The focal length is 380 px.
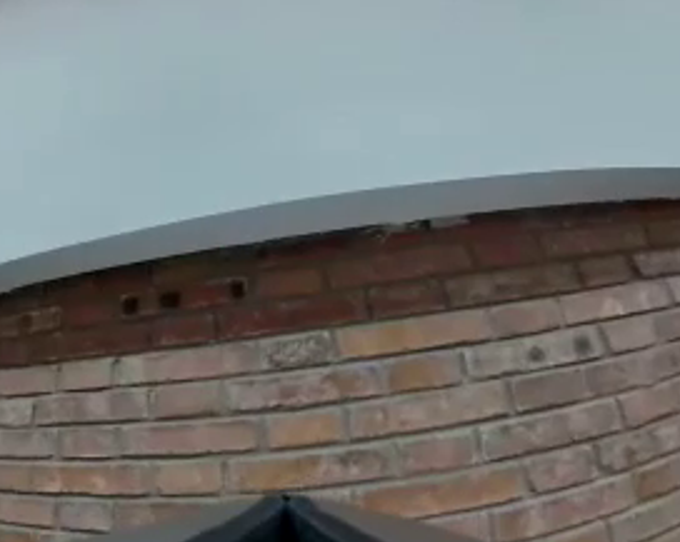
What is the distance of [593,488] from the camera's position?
468mm

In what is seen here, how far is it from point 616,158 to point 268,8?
720mm

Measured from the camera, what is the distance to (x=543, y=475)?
1.575 ft

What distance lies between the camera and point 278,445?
0.502 m

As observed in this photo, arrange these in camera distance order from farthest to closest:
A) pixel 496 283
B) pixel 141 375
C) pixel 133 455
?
pixel 496 283
pixel 141 375
pixel 133 455

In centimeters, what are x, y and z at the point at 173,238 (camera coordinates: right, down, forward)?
(-25.0, -5.3, 53.7)

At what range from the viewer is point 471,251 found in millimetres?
632

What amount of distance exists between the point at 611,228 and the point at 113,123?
0.932 meters

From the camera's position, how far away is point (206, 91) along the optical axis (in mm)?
614

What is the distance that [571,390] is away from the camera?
0.532 m

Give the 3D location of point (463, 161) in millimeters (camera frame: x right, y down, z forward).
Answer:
(176, -157, 530)

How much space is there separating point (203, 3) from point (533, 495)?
45.63 inches

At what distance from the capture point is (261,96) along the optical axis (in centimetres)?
60.0

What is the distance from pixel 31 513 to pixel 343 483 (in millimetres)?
548

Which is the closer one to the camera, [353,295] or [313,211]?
[313,211]

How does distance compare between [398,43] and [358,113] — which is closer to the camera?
[358,113]

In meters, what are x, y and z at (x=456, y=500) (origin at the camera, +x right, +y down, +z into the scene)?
(0.172, 0.317, 0.469)

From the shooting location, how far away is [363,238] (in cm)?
64.3

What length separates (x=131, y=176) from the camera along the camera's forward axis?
537mm

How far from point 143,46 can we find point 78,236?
490 millimetres

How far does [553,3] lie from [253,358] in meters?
1.002

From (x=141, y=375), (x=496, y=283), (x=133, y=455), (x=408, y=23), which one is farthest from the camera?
(x=408, y=23)

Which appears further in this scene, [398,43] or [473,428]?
[398,43]
